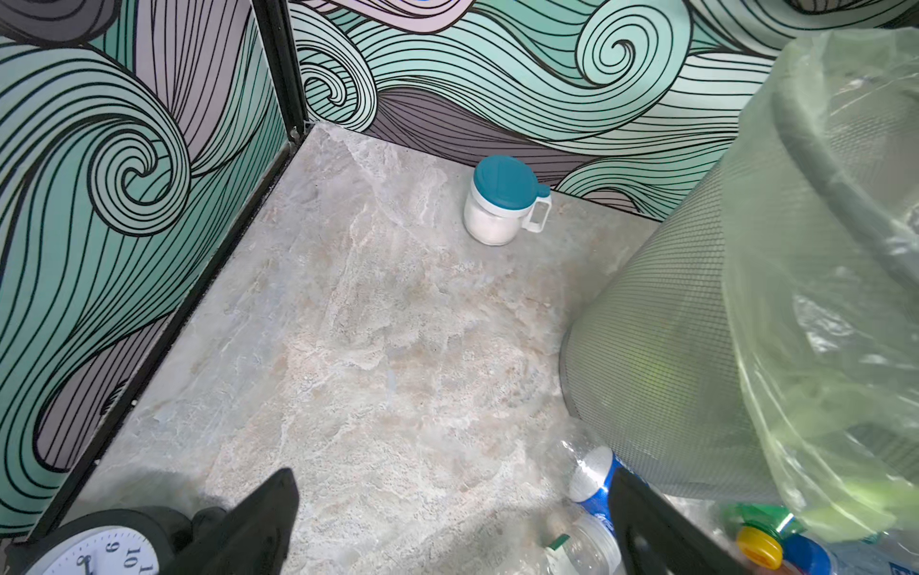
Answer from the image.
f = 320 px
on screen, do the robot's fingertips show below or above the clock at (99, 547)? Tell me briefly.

In the photo, the robot's fingertips are above the clock at (99, 547).

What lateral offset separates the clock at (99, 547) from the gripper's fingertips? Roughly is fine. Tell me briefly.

Roughly 24 centimeters left.

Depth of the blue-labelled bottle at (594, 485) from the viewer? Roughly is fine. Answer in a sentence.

I'd estimate 28 centimeters.

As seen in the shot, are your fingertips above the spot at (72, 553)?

Yes.

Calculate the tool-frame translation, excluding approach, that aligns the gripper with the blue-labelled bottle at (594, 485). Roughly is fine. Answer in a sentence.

To line the gripper up with the blue-labelled bottle at (594, 485) in its own frame, it should move 13 centimeters right and 18 centimeters down.

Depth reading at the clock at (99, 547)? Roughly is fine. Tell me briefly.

Close to 22 centimeters.

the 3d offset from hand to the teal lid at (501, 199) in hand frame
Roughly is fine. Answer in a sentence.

Move 6 centimeters right, 1 centimeter up and 33 centimeters forward.

